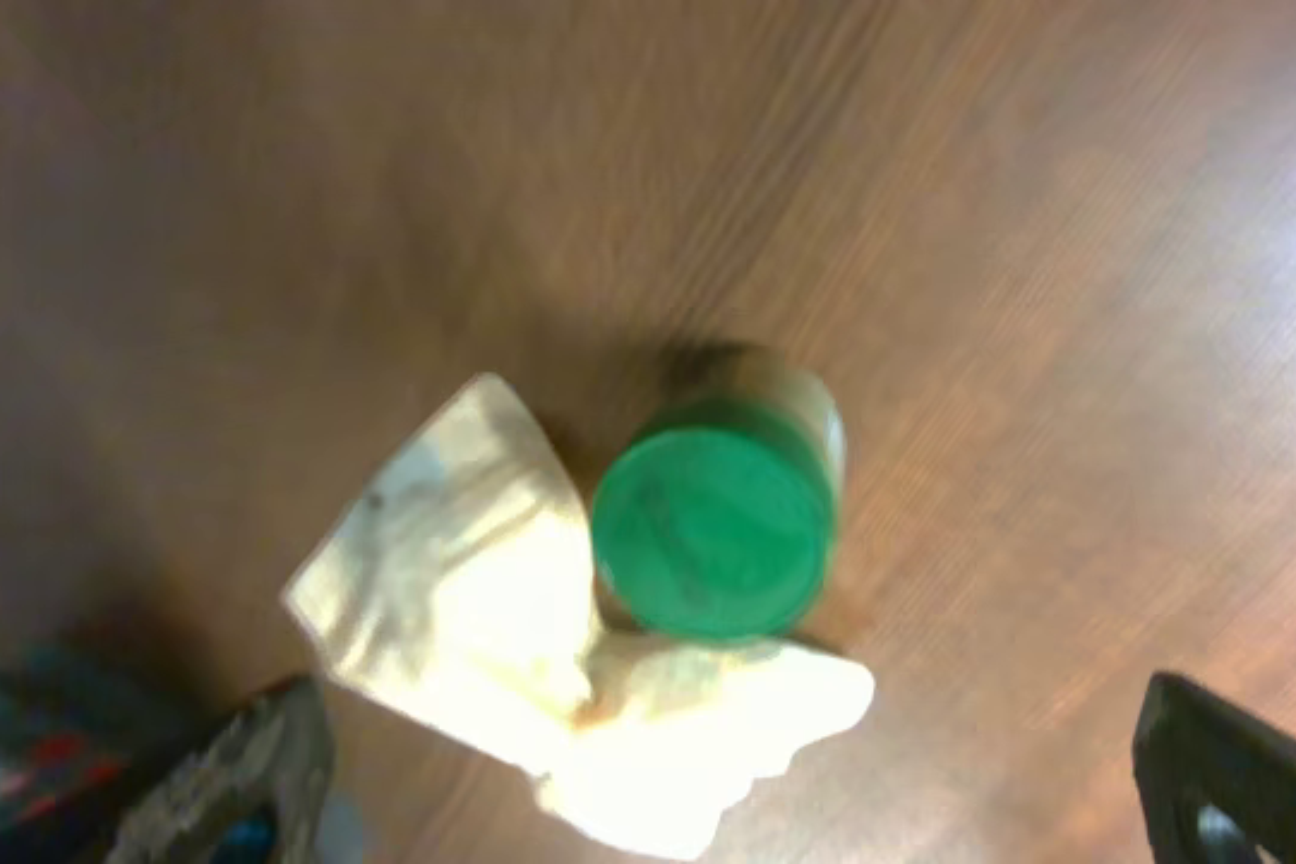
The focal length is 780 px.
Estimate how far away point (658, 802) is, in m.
0.327
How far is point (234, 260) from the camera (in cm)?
29.6
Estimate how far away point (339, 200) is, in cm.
28.1
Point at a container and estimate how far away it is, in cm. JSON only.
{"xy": [716, 500], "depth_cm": 20.4}
